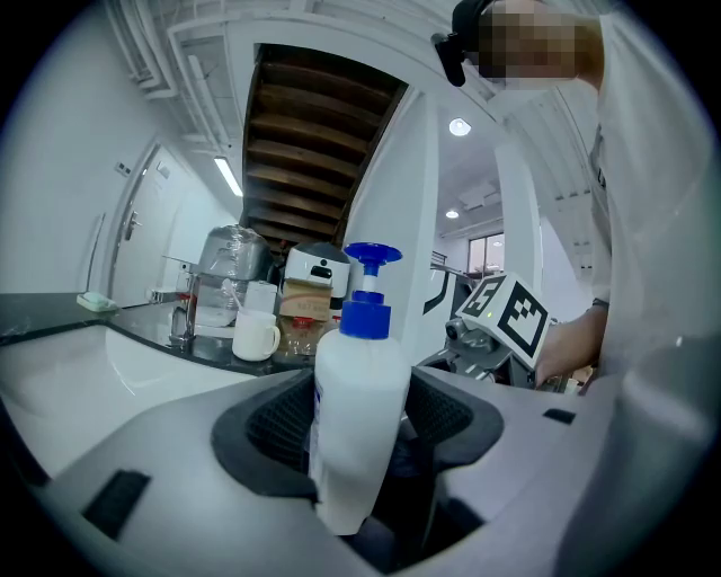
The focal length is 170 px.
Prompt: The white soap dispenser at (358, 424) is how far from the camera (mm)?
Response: 72 mm

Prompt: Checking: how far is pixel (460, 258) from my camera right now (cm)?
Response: 683.2 cm

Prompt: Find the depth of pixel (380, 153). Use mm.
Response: 1675 mm

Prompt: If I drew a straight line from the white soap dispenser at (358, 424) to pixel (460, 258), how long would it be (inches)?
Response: 322.4 in

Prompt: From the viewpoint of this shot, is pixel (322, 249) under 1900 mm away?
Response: yes

